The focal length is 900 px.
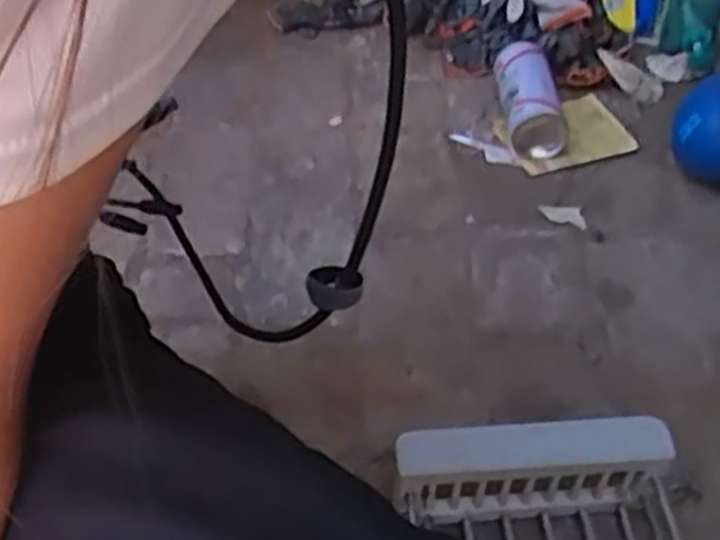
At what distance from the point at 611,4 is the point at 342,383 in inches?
29.41

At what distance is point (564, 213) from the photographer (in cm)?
103.4

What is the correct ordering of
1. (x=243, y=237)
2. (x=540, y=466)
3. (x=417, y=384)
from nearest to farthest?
1. (x=540, y=466)
2. (x=417, y=384)
3. (x=243, y=237)

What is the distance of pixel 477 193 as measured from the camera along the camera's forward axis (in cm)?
106.1

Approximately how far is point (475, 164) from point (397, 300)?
0.268m

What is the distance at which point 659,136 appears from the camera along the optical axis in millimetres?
1123

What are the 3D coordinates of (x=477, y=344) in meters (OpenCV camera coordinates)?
(0.115, 0.073, 0.882)

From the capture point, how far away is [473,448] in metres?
0.728

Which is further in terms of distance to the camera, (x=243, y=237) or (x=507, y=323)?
(x=243, y=237)

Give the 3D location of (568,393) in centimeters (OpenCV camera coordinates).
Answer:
(19.4, 11.5, 84.4)

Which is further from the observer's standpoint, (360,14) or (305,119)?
(360,14)

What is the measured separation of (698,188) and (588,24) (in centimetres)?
31.1

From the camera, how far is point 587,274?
0.965 metres

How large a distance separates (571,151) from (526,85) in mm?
98

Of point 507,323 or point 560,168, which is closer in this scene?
point 507,323

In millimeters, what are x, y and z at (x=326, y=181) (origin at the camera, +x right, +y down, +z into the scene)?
(-40, -106, 1068)

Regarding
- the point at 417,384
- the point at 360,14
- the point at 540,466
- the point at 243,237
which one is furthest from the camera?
the point at 360,14

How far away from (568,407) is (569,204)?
1.055 ft

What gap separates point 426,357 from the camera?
0.884 metres

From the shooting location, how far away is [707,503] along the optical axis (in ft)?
2.648

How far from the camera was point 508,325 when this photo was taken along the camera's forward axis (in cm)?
90.3

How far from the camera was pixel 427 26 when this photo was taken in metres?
1.307

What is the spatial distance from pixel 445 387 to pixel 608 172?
1.294 feet
